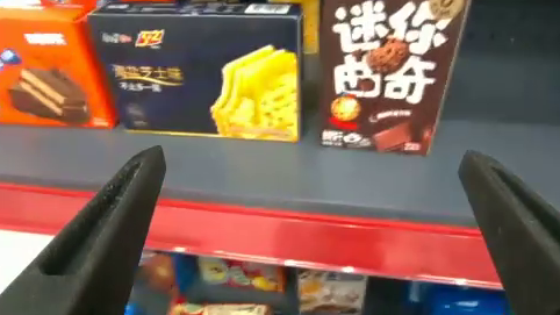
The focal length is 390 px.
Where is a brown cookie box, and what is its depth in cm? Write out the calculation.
Location: (393, 55)
Endpoints: (320, 53), (452, 61)
Size in pixels = √((452 − 320)² + (61 − 53)²) = 132 px
Real size ≈ 8.8 cm
Distance from the camera = focal length × real size ÷ size in pixels = 390 × 8.8 ÷ 132 = 26.0 cm
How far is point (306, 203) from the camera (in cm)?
27.0
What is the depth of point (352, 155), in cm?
30.7
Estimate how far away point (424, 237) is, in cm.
25.4
